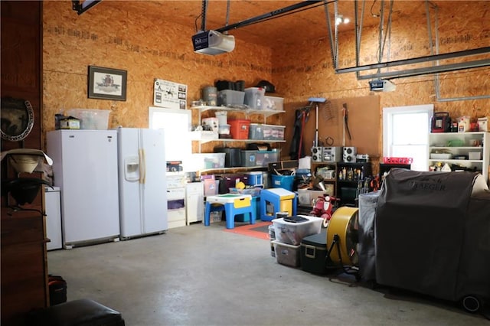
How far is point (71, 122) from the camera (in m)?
6.098
